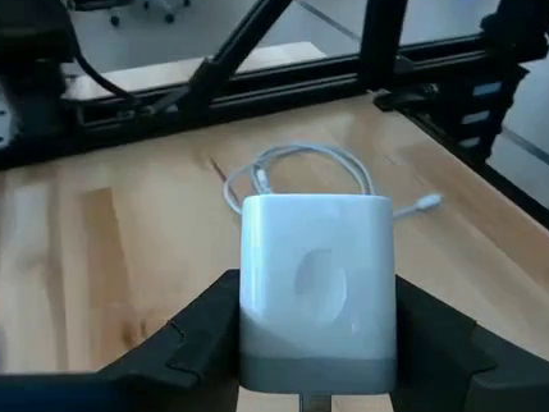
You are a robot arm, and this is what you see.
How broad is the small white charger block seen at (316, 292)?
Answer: about 30 millimetres
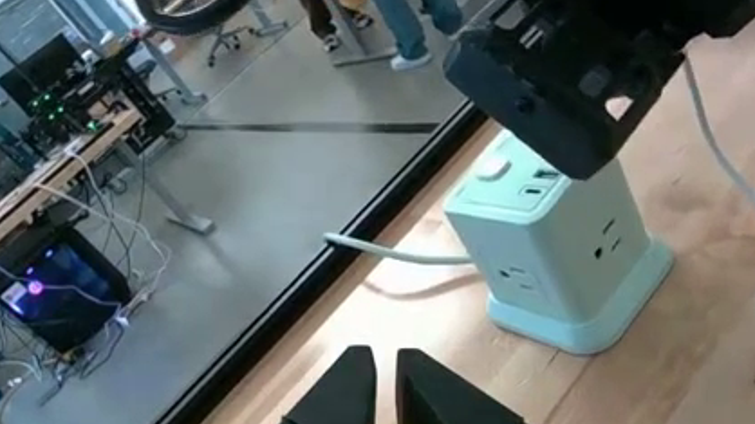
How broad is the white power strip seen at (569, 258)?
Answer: about 109 millimetres
